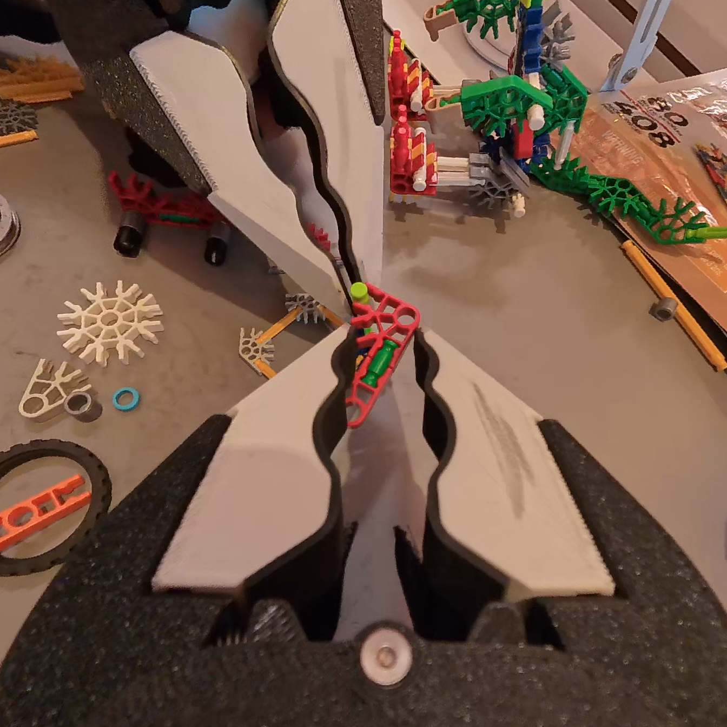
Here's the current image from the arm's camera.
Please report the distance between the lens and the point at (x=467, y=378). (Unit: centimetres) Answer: The distance between the lens and the point at (x=467, y=378) is 10.6cm.
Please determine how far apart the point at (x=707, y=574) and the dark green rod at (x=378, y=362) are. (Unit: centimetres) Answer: The vector from the point at (x=707, y=574) to the dark green rod at (x=378, y=362) has a length of 16.8cm.
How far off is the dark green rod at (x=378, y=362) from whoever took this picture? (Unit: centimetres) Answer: The dark green rod at (x=378, y=362) sits 14.4cm from the camera.
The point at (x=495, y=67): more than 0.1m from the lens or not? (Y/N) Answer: Y
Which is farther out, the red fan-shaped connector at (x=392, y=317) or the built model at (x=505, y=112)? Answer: Measured from the camera, the farther of the red fan-shaped connector at (x=392, y=317) and the built model at (x=505, y=112) is the built model.
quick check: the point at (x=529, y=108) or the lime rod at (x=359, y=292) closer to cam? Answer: Comparing how far the point at (x=529, y=108) and the lime rod at (x=359, y=292) are from the camera, the nearer is the lime rod at (x=359, y=292).
